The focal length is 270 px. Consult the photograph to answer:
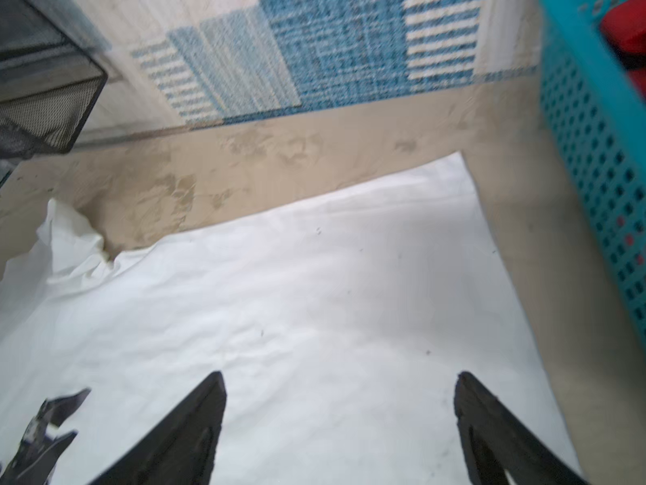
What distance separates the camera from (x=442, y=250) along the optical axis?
0.216 m

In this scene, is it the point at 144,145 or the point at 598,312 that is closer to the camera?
the point at 598,312

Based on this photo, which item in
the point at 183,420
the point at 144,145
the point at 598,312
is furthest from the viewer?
the point at 144,145

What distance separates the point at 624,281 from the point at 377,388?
0.538ft

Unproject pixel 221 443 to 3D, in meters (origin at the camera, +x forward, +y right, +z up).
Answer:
(0.214, -0.077, -0.143)

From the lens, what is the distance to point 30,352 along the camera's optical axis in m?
0.329

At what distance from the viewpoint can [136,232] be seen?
357 mm

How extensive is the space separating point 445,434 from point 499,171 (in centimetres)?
19.5

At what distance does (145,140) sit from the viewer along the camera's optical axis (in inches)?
17.55

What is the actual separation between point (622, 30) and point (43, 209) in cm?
70.2

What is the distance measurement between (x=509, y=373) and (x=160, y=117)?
1.736ft

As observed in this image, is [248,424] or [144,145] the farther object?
[144,145]

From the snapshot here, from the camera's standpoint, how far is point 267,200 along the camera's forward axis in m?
0.304

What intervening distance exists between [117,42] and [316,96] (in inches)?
9.87

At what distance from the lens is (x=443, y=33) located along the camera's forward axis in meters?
0.265

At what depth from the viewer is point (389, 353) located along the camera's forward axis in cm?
19.9

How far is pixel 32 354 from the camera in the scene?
1.067ft

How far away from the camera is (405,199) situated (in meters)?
0.247

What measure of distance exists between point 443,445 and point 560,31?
0.231 metres

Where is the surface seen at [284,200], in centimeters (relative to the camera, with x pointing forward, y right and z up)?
(29.5, -4.0, 4.2)

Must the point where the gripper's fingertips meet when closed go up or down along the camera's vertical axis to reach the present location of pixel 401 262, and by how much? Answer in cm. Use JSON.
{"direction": "up", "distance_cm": 3.4}

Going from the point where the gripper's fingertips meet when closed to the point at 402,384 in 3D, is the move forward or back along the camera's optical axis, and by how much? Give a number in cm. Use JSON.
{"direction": "forward", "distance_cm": 9.3}

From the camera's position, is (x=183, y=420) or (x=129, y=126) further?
(x=129, y=126)

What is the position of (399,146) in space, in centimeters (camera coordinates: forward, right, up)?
(27.3, 7.9, 9.1)

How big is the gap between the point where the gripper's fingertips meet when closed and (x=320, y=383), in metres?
0.123

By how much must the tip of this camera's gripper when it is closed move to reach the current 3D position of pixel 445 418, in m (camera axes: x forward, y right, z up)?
(0.077, 0.074, -0.056)

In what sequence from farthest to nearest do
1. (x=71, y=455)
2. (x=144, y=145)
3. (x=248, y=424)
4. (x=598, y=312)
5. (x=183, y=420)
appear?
(x=144, y=145), (x=71, y=455), (x=248, y=424), (x=598, y=312), (x=183, y=420)
